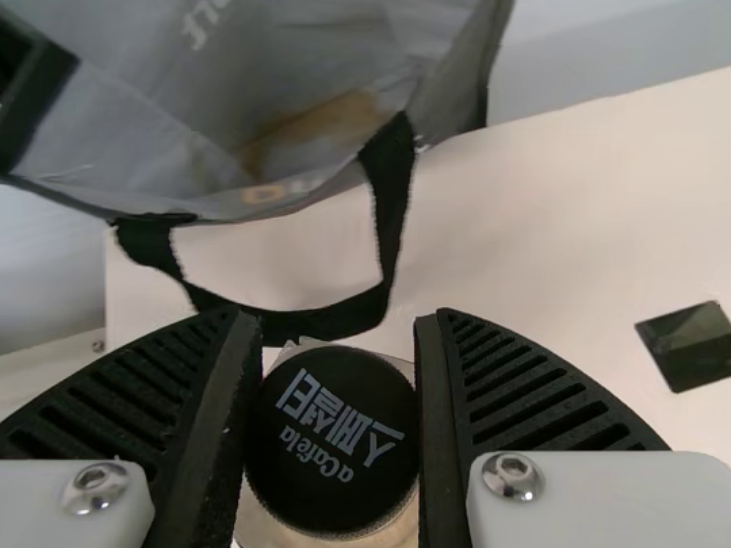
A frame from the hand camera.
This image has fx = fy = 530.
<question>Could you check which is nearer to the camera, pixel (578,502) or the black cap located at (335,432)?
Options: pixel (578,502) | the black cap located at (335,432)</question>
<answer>pixel (578,502)</answer>
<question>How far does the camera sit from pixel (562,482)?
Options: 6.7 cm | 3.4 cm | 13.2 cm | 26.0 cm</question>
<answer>6.7 cm</answer>
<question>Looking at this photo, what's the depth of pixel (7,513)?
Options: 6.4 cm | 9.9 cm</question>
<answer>6.4 cm</answer>
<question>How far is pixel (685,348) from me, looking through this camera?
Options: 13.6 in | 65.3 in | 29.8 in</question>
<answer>13.6 in</answer>
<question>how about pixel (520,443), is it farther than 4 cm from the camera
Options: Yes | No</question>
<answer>Yes</answer>
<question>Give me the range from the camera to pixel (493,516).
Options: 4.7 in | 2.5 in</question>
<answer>2.5 in</answer>
